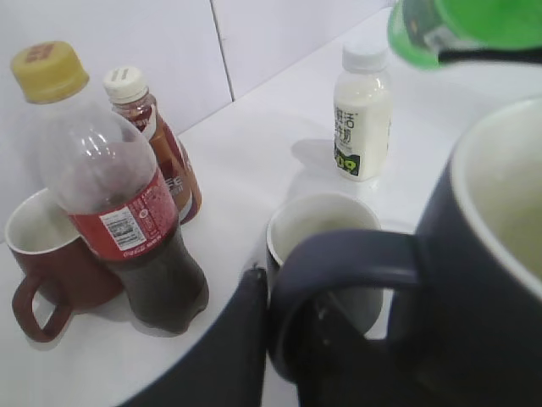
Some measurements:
The depth at the spot at column 97, row 142 is 8.8in.
The depth at the spot at column 290, row 199 is 17.3in.
The depth at the spot at column 32, row 226 is 13.9in.
The depth at the spot at column 13, row 200 is 17.2in.
The depth at the spot at column 45, row 318 is 14.4in.
The depth at the spot at column 212, row 51 is 20.7in.
